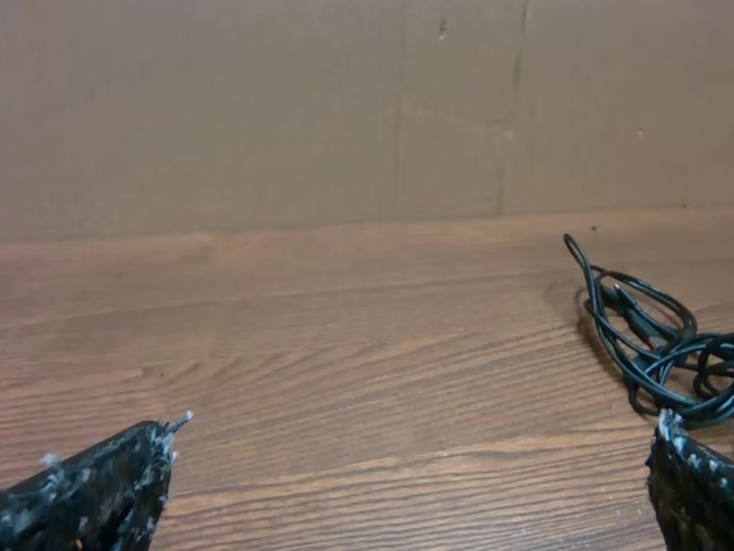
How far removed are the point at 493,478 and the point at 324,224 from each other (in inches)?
15.93

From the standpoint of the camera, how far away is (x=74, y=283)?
0.502 metres

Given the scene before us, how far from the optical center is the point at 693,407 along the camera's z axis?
314 mm

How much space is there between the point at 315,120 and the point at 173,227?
0.685 feet

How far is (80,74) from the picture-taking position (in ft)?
1.710

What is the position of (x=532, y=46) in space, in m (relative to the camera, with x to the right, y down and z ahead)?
(0.198, -0.272, 0.573)

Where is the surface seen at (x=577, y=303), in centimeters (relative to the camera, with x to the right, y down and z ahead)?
(20.5, 2.8, 46.6)

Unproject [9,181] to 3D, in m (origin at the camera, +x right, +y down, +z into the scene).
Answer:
(-0.373, -0.099, 0.557)

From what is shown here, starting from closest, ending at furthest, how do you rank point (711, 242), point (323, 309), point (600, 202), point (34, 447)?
1. point (34, 447)
2. point (323, 309)
3. point (711, 242)
4. point (600, 202)

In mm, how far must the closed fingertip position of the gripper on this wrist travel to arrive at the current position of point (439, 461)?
230

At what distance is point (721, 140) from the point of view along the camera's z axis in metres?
0.666

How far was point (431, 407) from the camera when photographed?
1.138ft

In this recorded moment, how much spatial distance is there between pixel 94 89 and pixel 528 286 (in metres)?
0.484

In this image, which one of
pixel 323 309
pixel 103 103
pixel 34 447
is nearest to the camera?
pixel 34 447

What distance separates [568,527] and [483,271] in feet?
0.976

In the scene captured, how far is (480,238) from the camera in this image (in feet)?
1.966

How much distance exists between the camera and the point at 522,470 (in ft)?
0.975

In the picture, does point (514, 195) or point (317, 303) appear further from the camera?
point (514, 195)

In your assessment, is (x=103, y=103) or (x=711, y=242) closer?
(x=103, y=103)

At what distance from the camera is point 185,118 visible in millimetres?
555

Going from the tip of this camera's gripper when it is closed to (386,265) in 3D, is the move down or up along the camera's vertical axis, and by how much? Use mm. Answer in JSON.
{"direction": "up", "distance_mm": 45}

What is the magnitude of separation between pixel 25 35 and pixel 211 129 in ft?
0.584

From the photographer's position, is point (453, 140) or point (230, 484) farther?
point (453, 140)

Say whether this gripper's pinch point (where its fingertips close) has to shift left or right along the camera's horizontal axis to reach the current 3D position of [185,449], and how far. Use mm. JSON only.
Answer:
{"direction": "left", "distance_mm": 120}

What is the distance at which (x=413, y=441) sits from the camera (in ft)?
1.052

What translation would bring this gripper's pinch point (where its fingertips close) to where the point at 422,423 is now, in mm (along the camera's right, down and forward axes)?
(30, 66, 239)

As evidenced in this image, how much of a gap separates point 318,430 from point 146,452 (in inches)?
9.85
